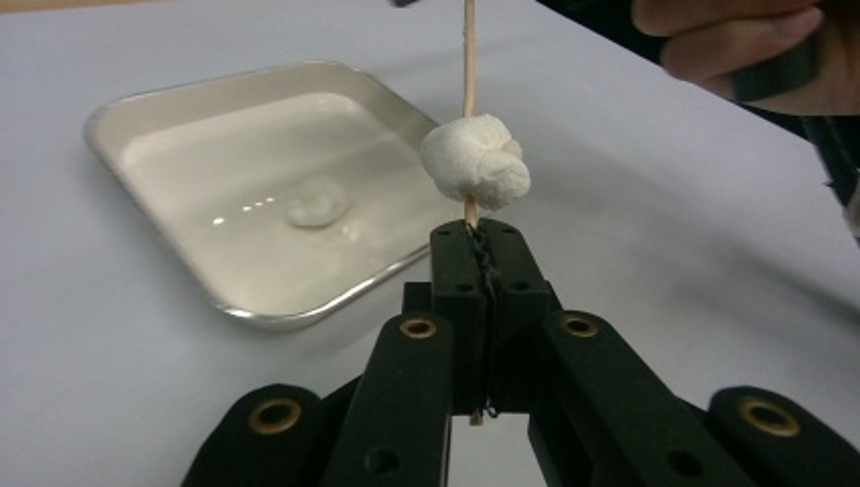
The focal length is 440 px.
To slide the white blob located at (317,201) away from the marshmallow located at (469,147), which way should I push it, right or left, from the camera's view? left
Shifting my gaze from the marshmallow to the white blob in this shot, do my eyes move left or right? left
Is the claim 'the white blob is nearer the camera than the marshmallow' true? no
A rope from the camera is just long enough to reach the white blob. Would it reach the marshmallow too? yes
